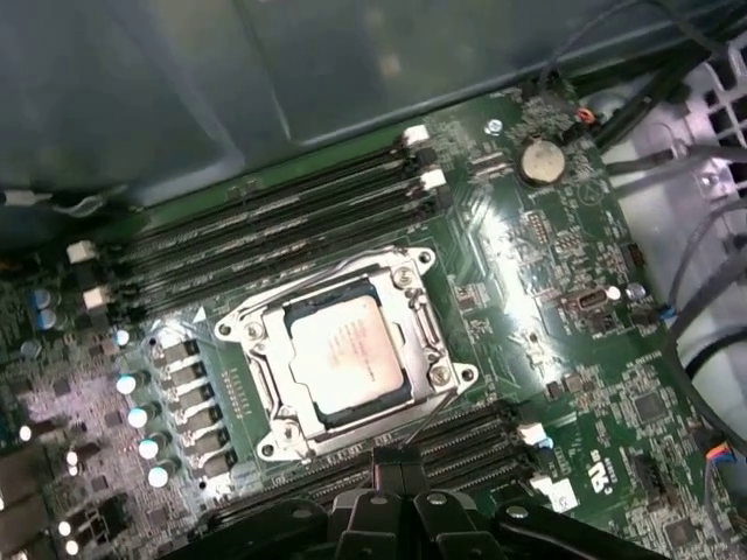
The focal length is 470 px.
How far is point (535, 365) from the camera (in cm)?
21.1
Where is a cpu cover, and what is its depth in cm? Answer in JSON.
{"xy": [271, 371], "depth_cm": 20.1}
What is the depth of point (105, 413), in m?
0.201
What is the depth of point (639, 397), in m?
0.212
